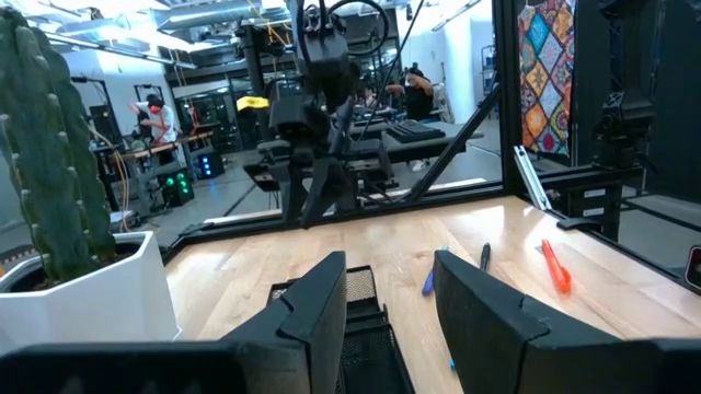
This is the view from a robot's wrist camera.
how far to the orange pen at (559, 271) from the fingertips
41.3cm
